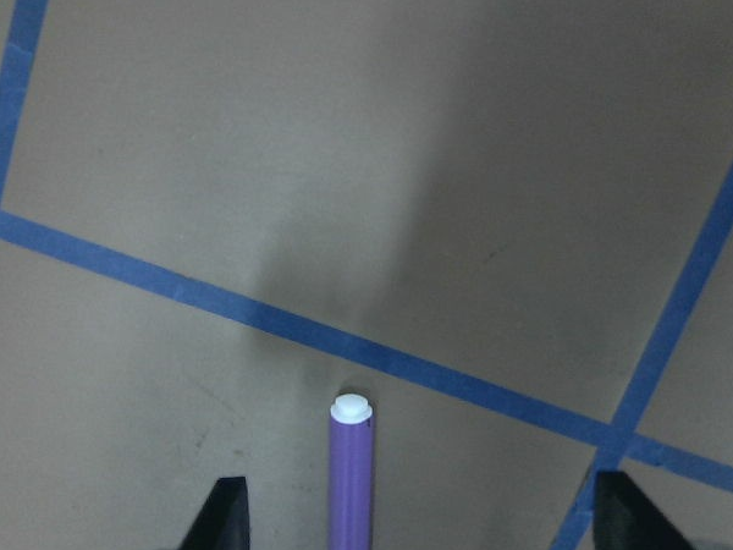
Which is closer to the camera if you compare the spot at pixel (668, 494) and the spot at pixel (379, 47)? The spot at pixel (379, 47)
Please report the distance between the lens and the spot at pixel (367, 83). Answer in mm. About 187 millimeters
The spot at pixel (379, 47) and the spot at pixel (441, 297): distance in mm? About 86 millimeters
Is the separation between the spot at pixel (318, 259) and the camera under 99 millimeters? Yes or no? No
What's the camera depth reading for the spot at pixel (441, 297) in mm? About 201 millimeters
